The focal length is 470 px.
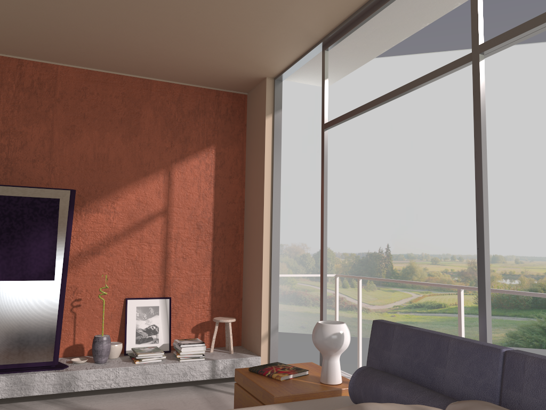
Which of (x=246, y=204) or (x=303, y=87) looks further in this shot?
(x=303, y=87)

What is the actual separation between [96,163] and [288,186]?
17.8 m

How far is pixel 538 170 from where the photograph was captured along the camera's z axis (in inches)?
770

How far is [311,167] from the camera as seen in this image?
22.2 m

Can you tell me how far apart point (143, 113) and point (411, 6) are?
2.89 meters

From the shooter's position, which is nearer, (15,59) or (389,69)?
(15,59)

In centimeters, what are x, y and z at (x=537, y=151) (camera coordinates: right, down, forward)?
(1100, -223, 1965)

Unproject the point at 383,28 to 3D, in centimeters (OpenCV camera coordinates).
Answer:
(91, -145, 390)

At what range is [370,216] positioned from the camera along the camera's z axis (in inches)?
836

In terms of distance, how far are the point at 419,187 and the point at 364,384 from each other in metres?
19.6

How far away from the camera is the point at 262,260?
4.84 m

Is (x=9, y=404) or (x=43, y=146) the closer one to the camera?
(x=9, y=404)

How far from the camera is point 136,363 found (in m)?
4.33

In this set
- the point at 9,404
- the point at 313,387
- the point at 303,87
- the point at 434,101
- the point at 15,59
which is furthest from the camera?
the point at 303,87

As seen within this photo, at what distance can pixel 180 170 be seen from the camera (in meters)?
5.15

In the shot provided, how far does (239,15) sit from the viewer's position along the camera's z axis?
3.73 metres

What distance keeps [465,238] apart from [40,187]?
61.5 ft

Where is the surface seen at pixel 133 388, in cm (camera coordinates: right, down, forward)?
(-133, 174, 450)

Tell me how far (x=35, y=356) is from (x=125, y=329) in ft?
2.90

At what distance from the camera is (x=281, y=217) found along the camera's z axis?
22.4 m

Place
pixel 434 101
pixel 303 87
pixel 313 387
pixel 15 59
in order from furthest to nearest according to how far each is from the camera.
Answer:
pixel 303 87, pixel 434 101, pixel 15 59, pixel 313 387

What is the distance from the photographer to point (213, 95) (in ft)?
17.6

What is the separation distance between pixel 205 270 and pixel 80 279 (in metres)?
1.26
